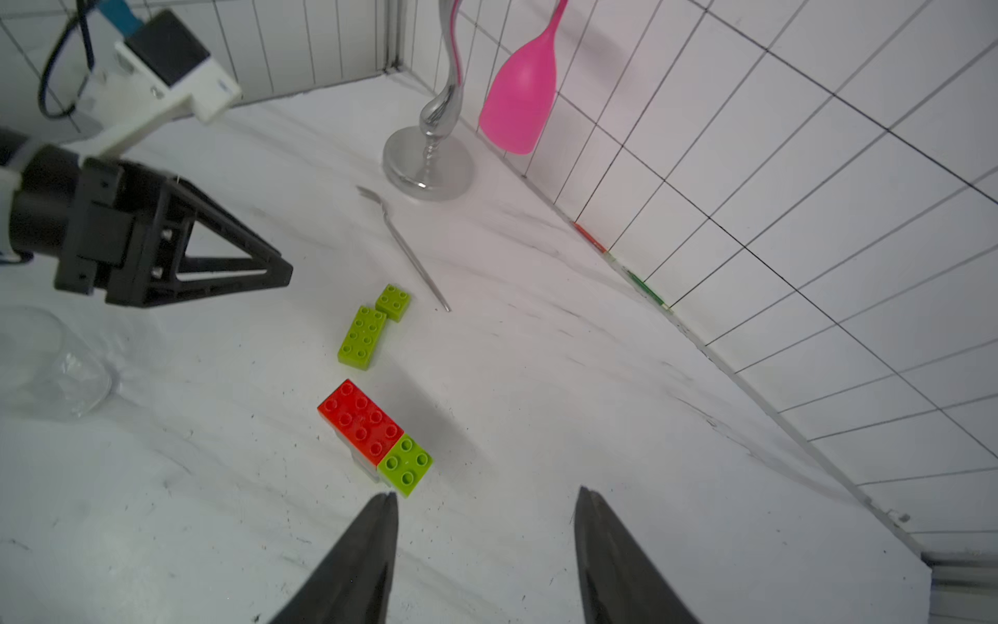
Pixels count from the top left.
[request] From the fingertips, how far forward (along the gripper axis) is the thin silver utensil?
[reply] 40 cm
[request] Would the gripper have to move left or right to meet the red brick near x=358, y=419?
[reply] left
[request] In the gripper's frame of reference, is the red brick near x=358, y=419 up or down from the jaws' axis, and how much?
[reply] 11 cm down
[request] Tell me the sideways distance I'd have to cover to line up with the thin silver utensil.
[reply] 10 cm left
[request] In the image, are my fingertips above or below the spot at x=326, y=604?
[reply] above
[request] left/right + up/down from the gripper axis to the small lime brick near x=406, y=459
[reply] 6 cm left, then 13 cm down
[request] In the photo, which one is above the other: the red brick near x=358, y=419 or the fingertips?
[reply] the red brick near x=358, y=419
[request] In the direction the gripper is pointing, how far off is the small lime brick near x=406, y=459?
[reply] 13 cm
